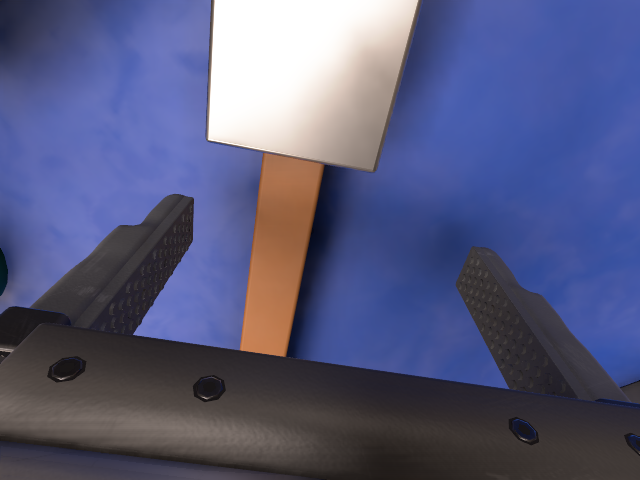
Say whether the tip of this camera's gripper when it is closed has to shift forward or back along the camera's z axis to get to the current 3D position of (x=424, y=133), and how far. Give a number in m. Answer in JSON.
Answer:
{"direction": "forward", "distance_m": 0.030}

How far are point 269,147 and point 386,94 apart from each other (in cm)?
4.1

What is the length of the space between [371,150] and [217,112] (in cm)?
5.2

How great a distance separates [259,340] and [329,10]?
0.513 feet

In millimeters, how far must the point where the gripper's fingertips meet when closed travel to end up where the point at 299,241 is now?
24

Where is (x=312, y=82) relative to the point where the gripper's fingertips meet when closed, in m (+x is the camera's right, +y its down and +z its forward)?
(-0.007, -0.050, -0.036)

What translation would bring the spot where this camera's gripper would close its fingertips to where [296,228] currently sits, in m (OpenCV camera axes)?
(-0.016, -0.006, 0.016)

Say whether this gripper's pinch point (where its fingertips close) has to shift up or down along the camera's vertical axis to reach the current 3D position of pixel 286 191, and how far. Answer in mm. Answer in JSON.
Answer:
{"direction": "up", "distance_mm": 22}

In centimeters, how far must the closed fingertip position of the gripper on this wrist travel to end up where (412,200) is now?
6.8

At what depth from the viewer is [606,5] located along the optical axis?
6.16 inches

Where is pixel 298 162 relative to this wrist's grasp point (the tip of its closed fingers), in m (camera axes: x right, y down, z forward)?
(-0.014, -0.033, 0.002)

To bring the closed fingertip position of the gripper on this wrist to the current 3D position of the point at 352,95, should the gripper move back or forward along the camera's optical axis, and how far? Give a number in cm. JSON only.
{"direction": "back", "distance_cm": 3.4}

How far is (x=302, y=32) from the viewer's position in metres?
0.110

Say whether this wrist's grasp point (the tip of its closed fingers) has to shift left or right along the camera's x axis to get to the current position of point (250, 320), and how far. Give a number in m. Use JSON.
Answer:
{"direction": "left", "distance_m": 0.041}

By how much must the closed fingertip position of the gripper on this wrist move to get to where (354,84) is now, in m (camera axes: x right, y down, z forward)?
(0.006, -0.050, -0.036)

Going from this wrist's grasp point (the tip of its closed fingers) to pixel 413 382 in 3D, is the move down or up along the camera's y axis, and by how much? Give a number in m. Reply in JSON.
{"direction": "down", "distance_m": 0.023}

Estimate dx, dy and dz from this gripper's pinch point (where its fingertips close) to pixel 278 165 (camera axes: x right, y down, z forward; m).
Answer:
(-0.022, -0.032, 0.003)

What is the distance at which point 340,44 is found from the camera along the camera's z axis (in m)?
0.112

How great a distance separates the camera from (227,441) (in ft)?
0.165

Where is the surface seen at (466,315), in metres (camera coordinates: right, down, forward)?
(0.092, 0.047, 0.236)
